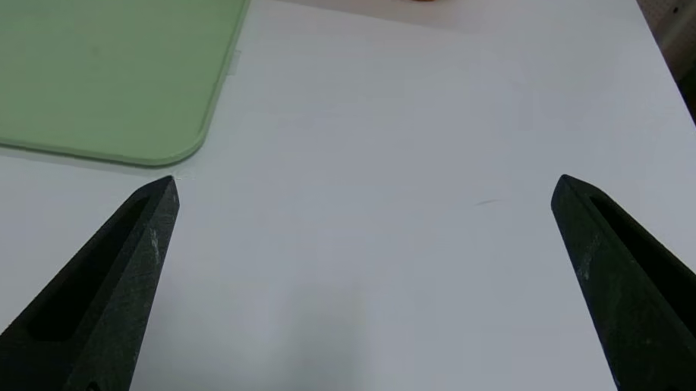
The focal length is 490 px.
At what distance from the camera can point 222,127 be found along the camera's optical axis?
0.352 metres

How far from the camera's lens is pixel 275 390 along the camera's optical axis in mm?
250

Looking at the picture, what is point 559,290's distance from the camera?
1.037ft

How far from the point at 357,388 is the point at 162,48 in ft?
0.974

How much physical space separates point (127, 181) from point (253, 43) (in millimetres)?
169

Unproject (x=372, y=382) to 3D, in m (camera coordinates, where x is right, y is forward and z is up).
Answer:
(0.013, 0.261, -0.100)

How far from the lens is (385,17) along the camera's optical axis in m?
0.466

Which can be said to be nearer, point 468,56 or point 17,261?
point 17,261

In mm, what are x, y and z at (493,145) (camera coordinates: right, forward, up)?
(111, 386, 38)

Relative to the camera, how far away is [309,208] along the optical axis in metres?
0.323

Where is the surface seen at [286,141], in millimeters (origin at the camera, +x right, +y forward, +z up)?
(-44, 354, 39)

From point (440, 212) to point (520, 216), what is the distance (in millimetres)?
58

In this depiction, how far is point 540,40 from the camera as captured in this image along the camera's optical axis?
19.00 inches

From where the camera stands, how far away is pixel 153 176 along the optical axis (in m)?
0.317

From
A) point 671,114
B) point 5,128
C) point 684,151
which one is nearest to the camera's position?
point 5,128

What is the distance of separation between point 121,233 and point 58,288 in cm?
1.8

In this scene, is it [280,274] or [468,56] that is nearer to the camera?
[280,274]

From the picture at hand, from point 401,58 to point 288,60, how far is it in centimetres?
9.8

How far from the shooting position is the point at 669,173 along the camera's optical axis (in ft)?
1.313

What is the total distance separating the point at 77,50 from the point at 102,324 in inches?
14.46

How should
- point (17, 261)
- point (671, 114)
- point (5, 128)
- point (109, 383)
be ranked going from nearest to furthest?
1. point (109, 383)
2. point (17, 261)
3. point (5, 128)
4. point (671, 114)

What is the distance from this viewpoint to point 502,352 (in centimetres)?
28.4
